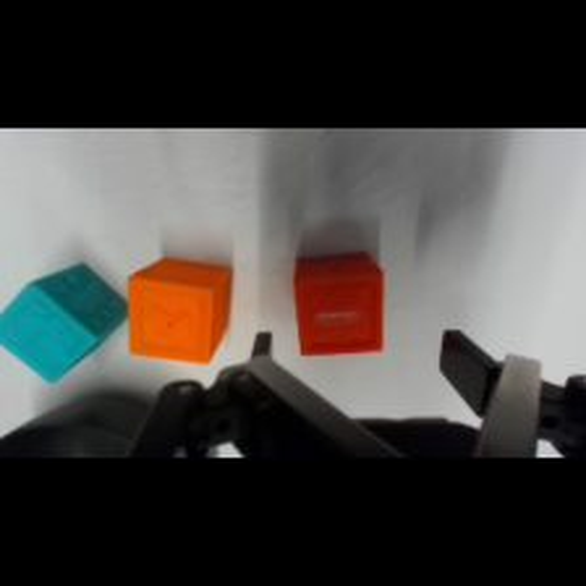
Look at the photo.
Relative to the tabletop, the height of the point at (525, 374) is 0.144 m.
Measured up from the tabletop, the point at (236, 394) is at 0.147 m.
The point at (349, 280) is 0.051 m above the tabletop.
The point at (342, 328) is 0.050 m above the tabletop.
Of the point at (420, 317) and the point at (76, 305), the point at (76, 305) is higher.
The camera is 0.235 m above the tabletop.
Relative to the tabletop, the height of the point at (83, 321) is 0.045 m.
